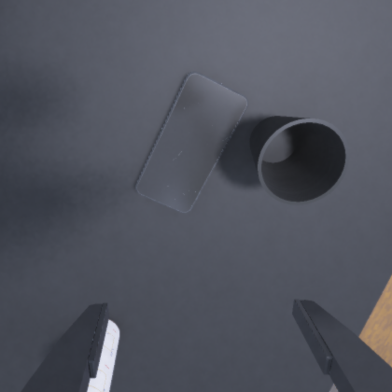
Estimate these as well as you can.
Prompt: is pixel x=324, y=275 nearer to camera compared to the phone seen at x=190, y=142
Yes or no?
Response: No.

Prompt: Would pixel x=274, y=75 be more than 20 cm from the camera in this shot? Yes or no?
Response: Yes.

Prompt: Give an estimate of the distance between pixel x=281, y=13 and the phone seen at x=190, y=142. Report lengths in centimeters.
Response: Roughly 14.4 cm.

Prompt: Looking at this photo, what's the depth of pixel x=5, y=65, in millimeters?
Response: Roughly 319 mm.

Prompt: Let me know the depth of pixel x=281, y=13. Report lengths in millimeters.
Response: Roughly 323 mm.

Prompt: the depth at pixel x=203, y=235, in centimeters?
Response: Roughly 40.6 cm.

